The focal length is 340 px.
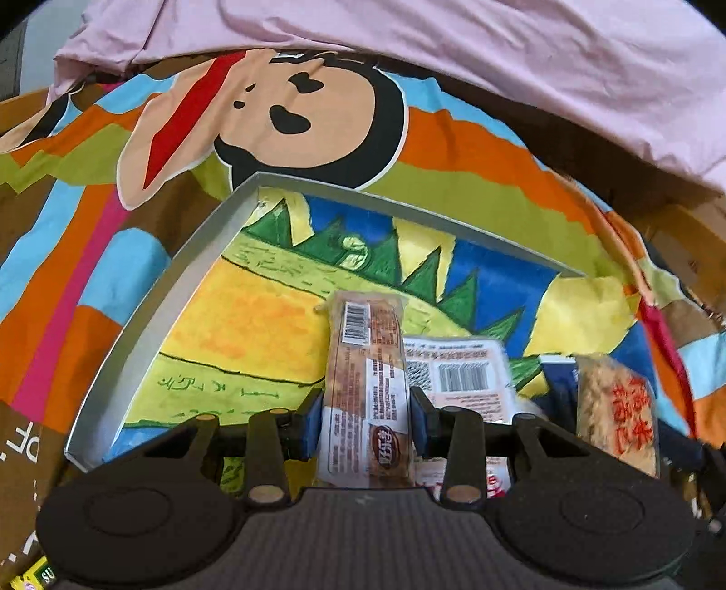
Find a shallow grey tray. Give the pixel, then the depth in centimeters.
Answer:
(150, 313), 17.3 centimeters

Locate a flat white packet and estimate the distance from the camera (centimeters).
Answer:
(458, 379), 20.4 centimeters

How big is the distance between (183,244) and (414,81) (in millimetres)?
337

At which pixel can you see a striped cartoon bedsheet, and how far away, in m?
(477,168), 0.296 m

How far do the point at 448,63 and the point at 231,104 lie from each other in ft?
0.900

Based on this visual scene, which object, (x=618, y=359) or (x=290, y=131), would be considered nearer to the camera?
(x=618, y=359)

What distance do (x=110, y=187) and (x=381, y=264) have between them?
0.248m

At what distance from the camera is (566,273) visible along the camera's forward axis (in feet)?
0.831

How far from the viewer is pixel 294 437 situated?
0.103m

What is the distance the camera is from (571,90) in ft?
1.008

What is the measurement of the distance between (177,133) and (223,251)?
0.141 metres

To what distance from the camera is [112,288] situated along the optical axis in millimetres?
161

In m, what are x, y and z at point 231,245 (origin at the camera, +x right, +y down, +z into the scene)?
(-0.103, -0.053, 0.241)

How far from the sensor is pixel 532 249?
253mm

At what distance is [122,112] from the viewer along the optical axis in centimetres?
26.0

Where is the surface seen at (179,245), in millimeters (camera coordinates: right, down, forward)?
(-129, -48, 203)

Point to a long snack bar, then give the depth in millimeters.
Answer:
[365,390], 142 millimeters

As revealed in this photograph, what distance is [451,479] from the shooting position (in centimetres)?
6.6

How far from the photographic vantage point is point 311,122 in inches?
11.42

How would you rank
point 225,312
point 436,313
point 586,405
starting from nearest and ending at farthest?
point 586,405 < point 225,312 < point 436,313

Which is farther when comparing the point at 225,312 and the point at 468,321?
the point at 468,321
